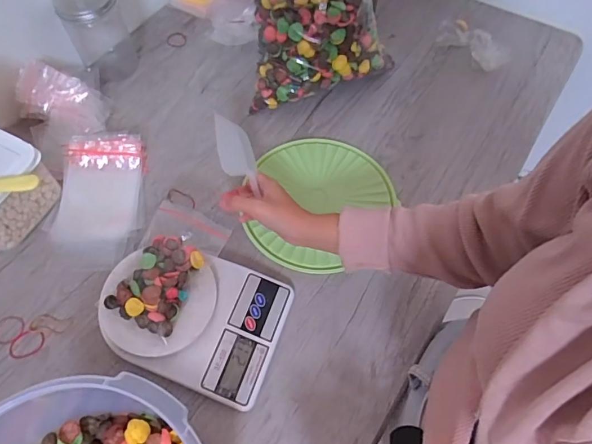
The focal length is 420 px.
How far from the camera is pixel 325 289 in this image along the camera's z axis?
526 mm

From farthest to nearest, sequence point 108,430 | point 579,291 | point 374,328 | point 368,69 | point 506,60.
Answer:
point 506,60 > point 368,69 > point 374,328 > point 108,430 > point 579,291

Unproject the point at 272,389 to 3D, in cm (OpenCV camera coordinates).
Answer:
(-2.7, 18.6, 46.5)

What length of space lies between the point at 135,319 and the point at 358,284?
10.57 inches

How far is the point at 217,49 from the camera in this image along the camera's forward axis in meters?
0.71

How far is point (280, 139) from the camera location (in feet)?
2.11

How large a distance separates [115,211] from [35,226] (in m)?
0.11

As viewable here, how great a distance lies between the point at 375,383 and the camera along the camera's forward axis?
474 mm

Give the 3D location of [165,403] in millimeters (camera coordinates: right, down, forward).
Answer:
(-93, 129, 290)

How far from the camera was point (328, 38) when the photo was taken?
566 mm

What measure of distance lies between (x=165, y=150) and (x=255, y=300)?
0.931 feet

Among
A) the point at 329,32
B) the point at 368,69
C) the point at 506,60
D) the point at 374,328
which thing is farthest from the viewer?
the point at 506,60

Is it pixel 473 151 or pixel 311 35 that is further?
pixel 473 151

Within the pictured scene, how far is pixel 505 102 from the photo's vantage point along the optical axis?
706 millimetres

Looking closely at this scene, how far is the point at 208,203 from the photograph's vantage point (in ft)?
1.89

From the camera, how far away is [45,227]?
551 millimetres

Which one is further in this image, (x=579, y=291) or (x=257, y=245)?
(x=257, y=245)

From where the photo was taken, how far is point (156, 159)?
615mm

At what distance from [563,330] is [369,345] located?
0.30 meters

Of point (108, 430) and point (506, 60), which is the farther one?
point (506, 60)

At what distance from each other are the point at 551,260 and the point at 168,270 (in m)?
0.36

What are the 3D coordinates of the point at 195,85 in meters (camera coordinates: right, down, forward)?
(-0.168, -0.227, 0.685)

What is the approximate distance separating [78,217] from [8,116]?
0.22 meters
